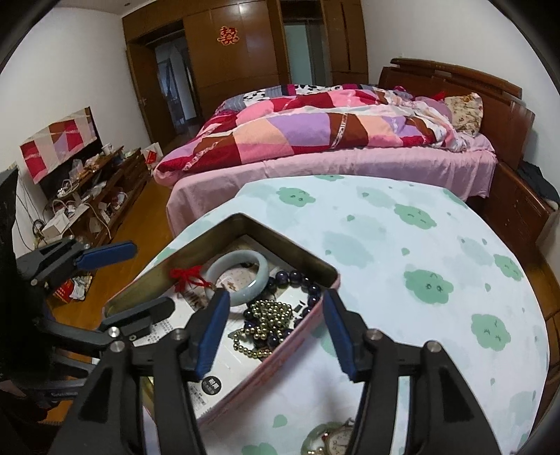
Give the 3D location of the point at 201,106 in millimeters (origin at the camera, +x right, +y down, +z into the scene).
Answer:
(-1056, -1933, 2588)

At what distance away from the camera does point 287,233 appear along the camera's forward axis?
0.278 m

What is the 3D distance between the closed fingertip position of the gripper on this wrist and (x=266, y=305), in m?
0.068

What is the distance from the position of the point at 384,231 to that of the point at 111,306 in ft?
1.099

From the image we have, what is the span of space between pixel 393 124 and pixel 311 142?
48.0 cm

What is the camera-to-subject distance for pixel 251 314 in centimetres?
18.9

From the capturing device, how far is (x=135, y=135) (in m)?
2.219

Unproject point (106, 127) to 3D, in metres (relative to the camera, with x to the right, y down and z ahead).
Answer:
(-1.868, -1.251, 1.609)

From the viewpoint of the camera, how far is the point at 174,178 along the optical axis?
81.8 cm

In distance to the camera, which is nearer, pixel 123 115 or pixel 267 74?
pixel 123 115

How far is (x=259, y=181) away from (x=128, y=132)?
2804mm

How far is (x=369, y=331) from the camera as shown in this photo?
0.075 metres

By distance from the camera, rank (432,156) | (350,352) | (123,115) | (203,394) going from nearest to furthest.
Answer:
1. (350,352)
2. (203,394)
3. (432,156)
4. (123,115)

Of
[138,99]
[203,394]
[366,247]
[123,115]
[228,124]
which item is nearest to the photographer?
[203,394]

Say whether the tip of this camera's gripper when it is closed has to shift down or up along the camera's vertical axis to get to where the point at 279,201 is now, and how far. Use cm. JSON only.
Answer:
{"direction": "up", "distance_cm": 9.4}

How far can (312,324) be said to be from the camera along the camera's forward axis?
0.555 ft

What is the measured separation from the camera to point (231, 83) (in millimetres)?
2407

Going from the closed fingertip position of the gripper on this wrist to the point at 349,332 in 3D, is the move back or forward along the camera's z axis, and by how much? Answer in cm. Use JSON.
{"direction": "back", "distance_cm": 5.1}

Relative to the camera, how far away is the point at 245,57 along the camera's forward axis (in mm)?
2157

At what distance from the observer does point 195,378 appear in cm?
6.3

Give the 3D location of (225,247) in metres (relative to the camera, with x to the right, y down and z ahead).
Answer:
(-0.061, 0.012, 0.267)

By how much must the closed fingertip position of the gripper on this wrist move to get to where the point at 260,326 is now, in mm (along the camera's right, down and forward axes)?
(-12, 39, 45)

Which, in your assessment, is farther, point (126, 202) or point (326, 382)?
point (126, 202)

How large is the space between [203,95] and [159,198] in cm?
187.8

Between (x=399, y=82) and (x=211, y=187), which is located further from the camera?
(x=399, y=82)

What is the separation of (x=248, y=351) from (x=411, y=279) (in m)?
0.187

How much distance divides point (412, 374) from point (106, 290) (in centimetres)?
145.8
